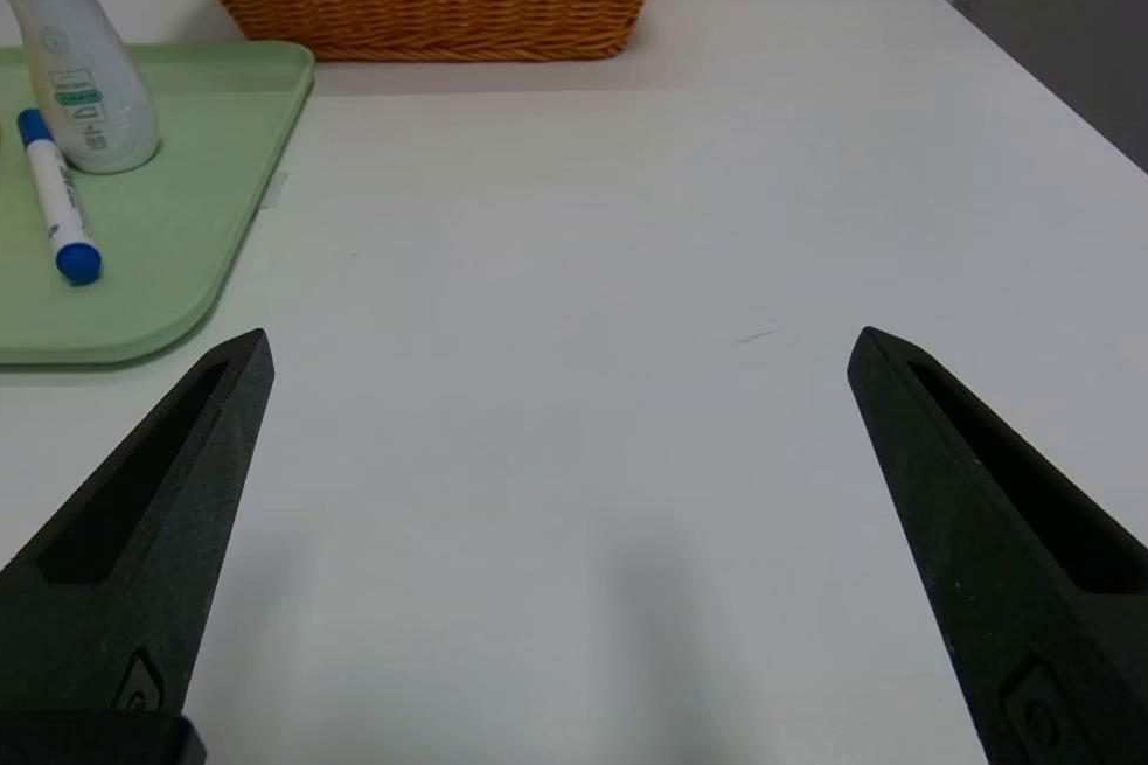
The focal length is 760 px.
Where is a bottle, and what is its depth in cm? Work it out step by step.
Pixel: (95, 102)
Endpoints: (31, 76), (117, 36)
Span in pixels = √((117 - 31)² + (76 - 36)²) = 95 px
Real span ≈ 4.0 cm
Depth = focal length × real span / span in pixels = 760 × 4.0 / 95 = 32.0 cm
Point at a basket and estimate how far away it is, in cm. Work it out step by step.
Pixel: (360, 8)
Endpoints: (227, 10), (640, 10)
Span in pixels = 640 - 227 = 413 px
Real span ≈ 23.2 cm
Depth = focal length × real span / span in pixels = 760 × 23.2 / 413 = 42.7 cm
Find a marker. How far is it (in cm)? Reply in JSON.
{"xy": [79, 262], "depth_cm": 28.9}
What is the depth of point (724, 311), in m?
0.28
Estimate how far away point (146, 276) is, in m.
0.30
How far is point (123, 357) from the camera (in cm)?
26.7
